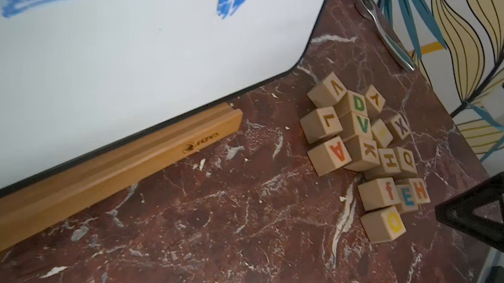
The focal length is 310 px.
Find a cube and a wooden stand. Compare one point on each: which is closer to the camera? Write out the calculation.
Cube: pixel (330, 156), depth ~ 33.6 cm
Wooden stand: pixel (38, 206), depth ~ 17.0 cm
Compare the depths: 17.0 < 33.6
Answer: wooden stand
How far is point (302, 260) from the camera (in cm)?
30.6
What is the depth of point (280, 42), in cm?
27.1
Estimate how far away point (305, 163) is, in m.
0.355
